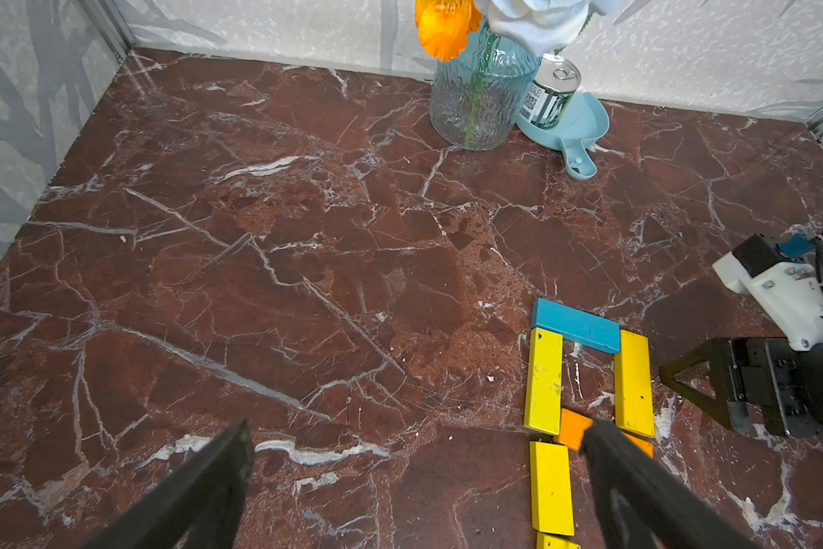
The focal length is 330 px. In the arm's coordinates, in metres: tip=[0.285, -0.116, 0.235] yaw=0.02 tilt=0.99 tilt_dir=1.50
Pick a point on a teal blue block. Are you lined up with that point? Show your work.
Teal blue block: pixel (586, 329)
Going straight down, the gripper lands at: (383, 447)
Offset right in the picture ~ 0.207 m
Offset up in the picture ~ 0.101 m
Picture right, in the arm's axes = (cos(yaw), sin(yaw)) = (cos(0.02), sin(0.02)) = (1.000, 0.020)
Picture up, in the arm's axes = (-sin(yaw), cos(yaw)) = (-0.020, 1.000)
Move = offset right * picture right + offset up * picture up = 0.207 * (1.000, 0.020) + 0.101 * (-0.020, 1.000) = (0.205, 0.105) m
Target = tip + move = (0.285, -0.116) + (0.205, 0.105) = (0.490, -0.011) m
Length of the move = sqrt(0.205**2 + 0.105**2) = 0.230 m
Lined up (within 0.02 m)? 0.230 >= 0.02, so no
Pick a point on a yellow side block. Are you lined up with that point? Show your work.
Yellow side block: pixel (633, 370)
Going straight down, the gripper lands at: (383, 447)
Offset right in the picture ~ 0.247 m
Offset up in the picture ~ 0.063 m
Picture right, in the arm's axes = (cos(yaw), sin(yaw)) = (cos(0.02), sin(0.02)) = (1.000, 0.020)
Picture up, in the arm's axes = (-sin(yaw), cos(yaw)) = (-0.020, 1.000)
Move = offset right * picture right + offset up * picture up = 0.247 * (1.000, 0.020) + 0.063 * (-0.020, 1.000) = (0.246, 0.068) m
Target = tip + move = (0.285, -0.116) + (0.246, 0.068) = (0.531, -0.048) m
Length of the move = sqrt(0.246**2 + 0.068**2) = 0.255 m
Lined up (within 0.02 m)? 0.255 >= 0.02, so no
